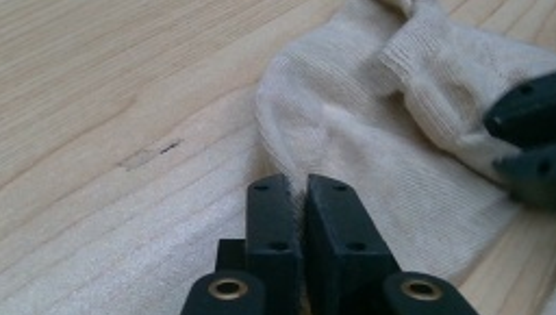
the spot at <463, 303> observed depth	64 millimetres
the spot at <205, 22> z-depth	165 millimetres
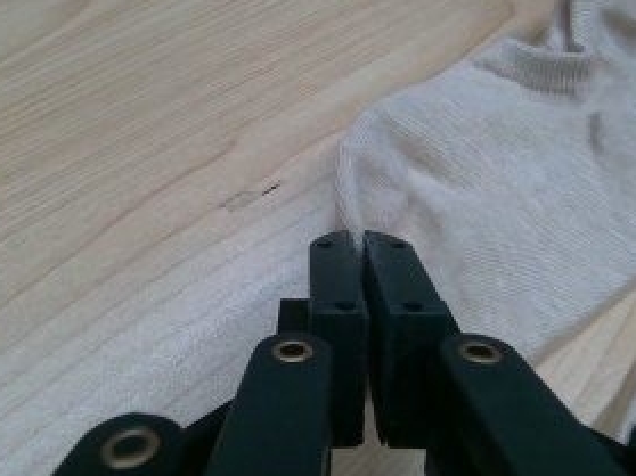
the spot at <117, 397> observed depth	107 millimetres
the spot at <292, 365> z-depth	68 millimetres
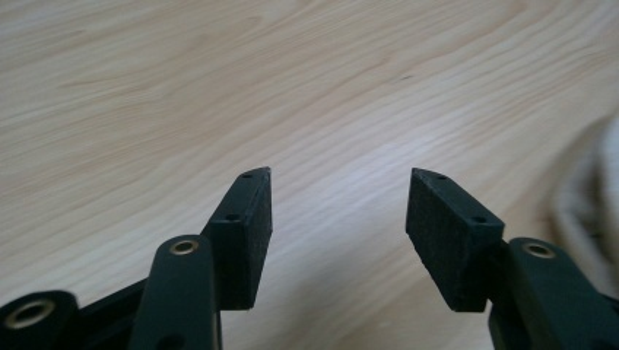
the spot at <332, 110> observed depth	186 millimetres
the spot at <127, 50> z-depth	222 millimetres
